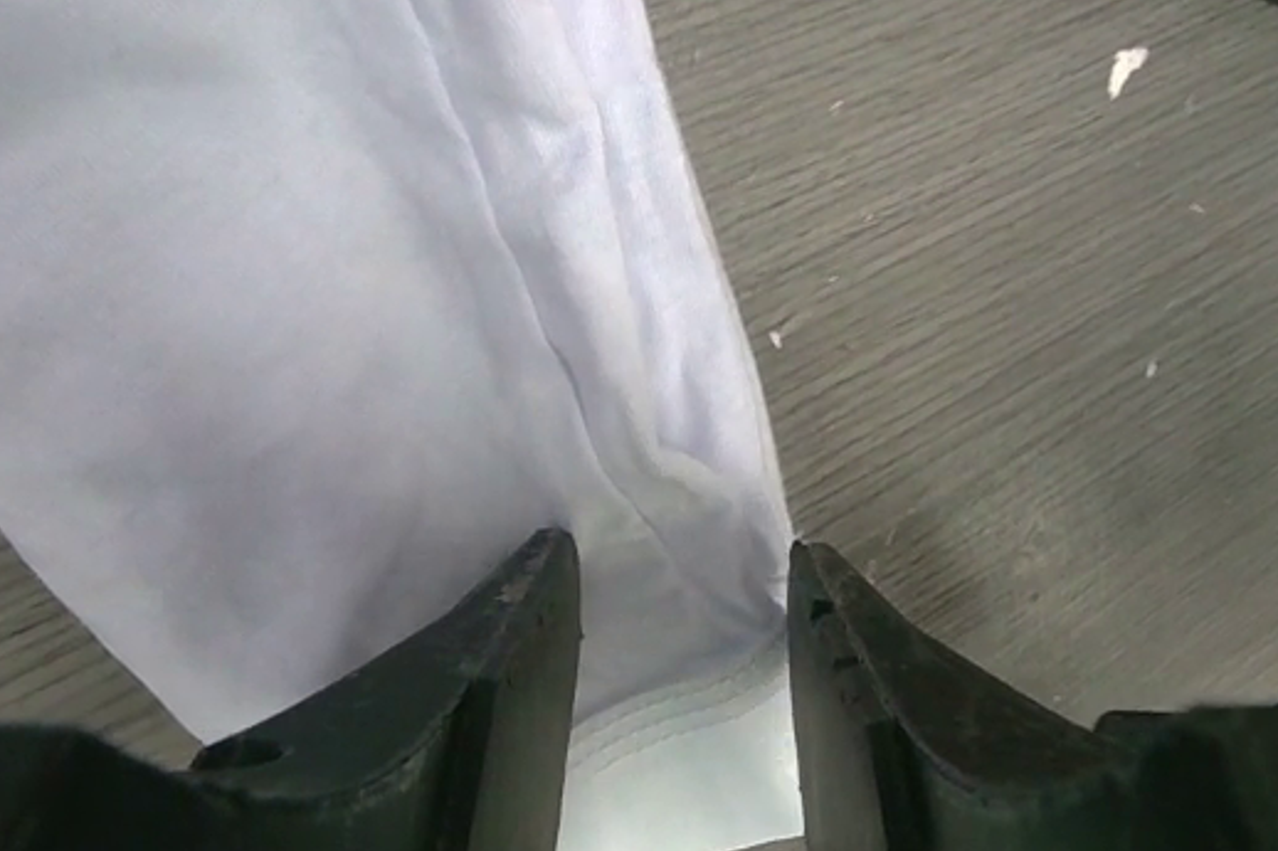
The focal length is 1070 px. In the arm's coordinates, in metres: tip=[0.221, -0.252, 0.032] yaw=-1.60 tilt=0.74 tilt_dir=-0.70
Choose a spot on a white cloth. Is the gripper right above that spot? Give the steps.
White cloth: at (161, 107)
Spot straight below the gripper: (648, 528)
Gap right in the image ≈ -0.057 m
Gap up in the image ≈ 0.060 m
Image right, in the arm's axes = (cos(yaw), sin(yaw)) = (cos(-1.60), sin(-1.60)) = (-0.029, -1.000)
Image up, in the arm's axes = (-sin(yaw), cos(yaw)) = (1.000, -0.029)
Move = gap right * image right + gap up * image up = -0.057 * (-0.029, -1.000) + 0.060 * (1.000, -0.029) = (0.062, 0.055) m
Target = tip + move = (0.221, -0.252) + (0.062, 0.055) = (0.283, -0.197) m
Length of the move = sqrt(0.062^2 + 0.055^2) = 0.083 m
Lined up (within 0.02 m)? 0.083 >= 0.02, so no
